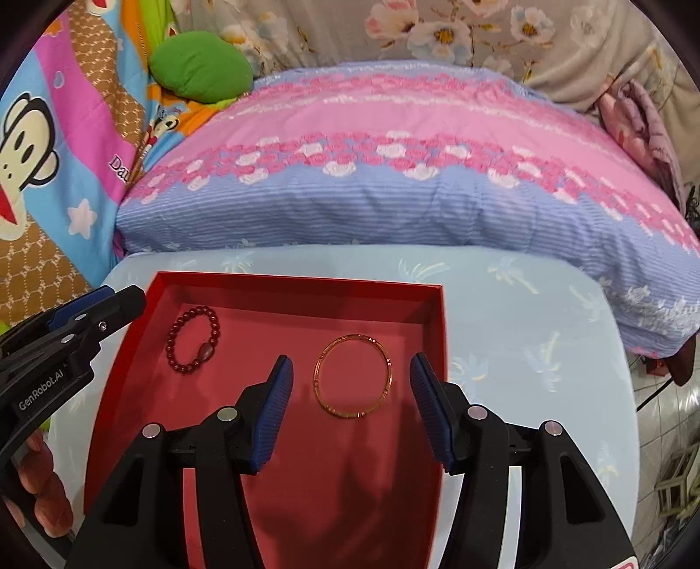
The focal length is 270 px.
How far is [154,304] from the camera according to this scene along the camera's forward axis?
199mm

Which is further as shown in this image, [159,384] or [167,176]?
[167,176]

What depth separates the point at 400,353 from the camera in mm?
192

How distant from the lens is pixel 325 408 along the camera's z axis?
6.85 inches

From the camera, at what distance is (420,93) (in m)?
0.487

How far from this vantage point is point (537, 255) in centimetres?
23.9

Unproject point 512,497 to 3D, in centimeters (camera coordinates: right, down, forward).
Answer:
(10.9, 13.7, 11.9)

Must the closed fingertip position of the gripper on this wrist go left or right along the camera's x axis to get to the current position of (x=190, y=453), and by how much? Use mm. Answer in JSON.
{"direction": "left", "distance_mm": 50}

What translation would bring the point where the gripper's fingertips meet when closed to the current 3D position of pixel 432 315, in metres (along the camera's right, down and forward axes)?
(0.054, -0.022, 0.050)

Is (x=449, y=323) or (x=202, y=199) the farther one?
(x=202, y=199)

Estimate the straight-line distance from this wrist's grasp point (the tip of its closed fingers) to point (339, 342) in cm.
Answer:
7.3

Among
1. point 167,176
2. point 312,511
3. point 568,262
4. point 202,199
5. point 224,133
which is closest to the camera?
point 312,511

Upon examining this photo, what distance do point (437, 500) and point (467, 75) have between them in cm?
96.0

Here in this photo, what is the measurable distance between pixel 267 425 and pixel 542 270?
27.2 centimetres

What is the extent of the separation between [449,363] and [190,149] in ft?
1.802

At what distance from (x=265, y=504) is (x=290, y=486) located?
0.024m

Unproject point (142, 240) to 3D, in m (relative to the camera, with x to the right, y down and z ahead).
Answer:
(-0.334, -0.086, 0.333)

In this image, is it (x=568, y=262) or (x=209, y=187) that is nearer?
(x=568, y=262)

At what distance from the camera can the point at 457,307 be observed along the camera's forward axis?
21.0cm

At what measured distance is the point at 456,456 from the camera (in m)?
0.062

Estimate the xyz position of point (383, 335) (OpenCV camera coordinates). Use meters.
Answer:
(0.024, 0.030, 0.201)

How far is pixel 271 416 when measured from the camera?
0.084 metres

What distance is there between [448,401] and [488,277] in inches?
6.93

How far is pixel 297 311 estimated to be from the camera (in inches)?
8.34

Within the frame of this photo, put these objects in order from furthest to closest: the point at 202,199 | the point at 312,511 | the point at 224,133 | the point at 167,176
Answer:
the point at 224,133, the point at 167,176, the point at 202,199, the point at 312,511

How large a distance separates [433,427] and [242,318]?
187mm

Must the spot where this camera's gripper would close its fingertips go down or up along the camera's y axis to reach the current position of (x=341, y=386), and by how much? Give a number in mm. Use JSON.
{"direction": "down", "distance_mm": 28}
